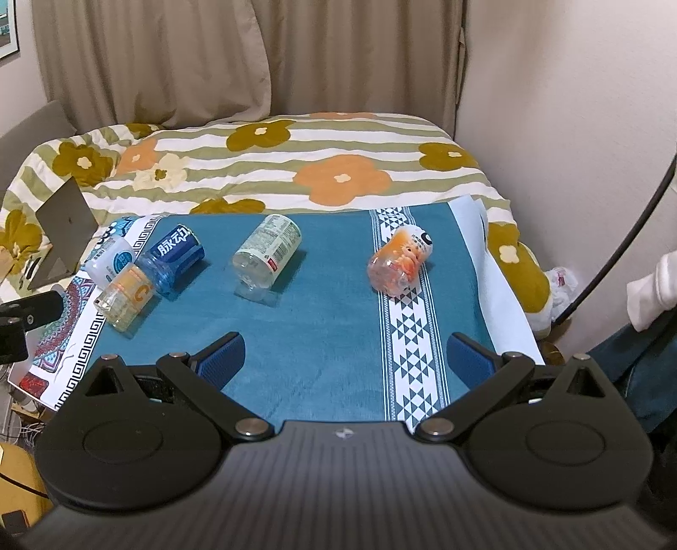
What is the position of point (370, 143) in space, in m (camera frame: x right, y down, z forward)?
(0.101, -0.421, 1.090)

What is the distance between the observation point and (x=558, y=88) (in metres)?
0.648

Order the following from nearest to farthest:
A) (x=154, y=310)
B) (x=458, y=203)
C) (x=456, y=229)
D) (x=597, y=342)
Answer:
(x=154, y=310)
(x=456, y=229)
(x=458, y=203)
(x=597, y=342)

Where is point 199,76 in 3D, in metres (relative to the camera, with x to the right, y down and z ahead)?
(-0.678, -0.865, 1.195)

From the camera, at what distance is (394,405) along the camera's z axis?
29.8 centimetres

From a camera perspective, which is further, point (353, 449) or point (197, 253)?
point (197, 253)

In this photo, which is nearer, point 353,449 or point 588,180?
point 353,449

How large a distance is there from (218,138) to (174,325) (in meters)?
1.014

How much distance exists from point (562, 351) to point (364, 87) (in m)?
1.389

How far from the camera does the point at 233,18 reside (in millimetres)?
986

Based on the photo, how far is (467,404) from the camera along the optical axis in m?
0.063

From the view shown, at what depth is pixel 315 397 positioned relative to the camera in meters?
0.305

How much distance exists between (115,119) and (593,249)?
212.6 cm

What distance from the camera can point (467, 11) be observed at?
998 millimetres

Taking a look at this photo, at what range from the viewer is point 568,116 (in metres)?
0.642

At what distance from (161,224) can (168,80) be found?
123.0 cm

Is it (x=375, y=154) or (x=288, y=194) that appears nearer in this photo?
(x=288, y=194)

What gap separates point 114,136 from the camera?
1198 millimetres

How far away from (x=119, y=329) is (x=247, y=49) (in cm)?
121.7

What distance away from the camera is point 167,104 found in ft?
4.413

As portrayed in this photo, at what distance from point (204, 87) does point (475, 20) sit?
4.172ft

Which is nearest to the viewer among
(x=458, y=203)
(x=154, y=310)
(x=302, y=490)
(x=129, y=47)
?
(x=302, y=490)

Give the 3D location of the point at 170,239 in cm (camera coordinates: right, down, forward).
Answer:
(-23.6, -2.8, 38.9)
